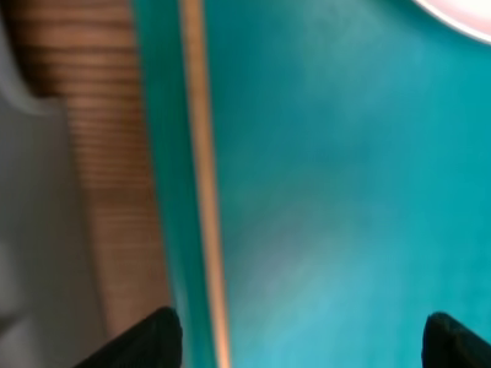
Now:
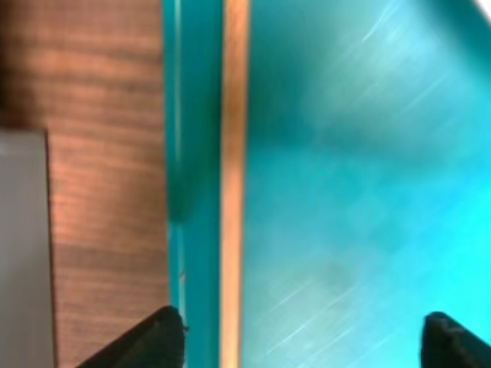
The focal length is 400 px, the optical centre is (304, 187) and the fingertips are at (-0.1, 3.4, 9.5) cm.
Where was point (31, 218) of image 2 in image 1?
[65, 167]
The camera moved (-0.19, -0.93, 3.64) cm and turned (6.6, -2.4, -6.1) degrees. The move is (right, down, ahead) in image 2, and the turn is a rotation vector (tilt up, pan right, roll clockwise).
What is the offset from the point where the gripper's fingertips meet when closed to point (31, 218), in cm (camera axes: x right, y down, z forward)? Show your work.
Match in image 1: (65, 167)
Lens distortion: small
With the camera's turn undone = (65, 167) rotated by (-6.6, 2.4, 6.1) degrees = (89, 189)
Parallax in x = 89 - 31 = 58 px
Pixels from centre = 89 - 304 = -215 px
Depth = (focal length * move right - pixels from centre * move ahead) / parallax = (400 * (-0.19) - (-215) * 3.64) / 58 = (-76 - (-782.6)) / 58 = 706.6 / 58 = 12.2 cm
Right of the camera = (x - centre x) * depth / focal length = (31 - 304) * 12.2 / 400 = -8.3 cm
Down from the camera = (y - centre y) * depth / focal length = (218 - 187) * 12.2 / 400 = 0.9 cm
From the fingertips = (right, down, depth) - fingertips = (-8.3, 0.9, 12.2) - (-0.1, 3.4, 9.5) = (-8.2, -2.5, 2.7) cm
Between the fingers? no
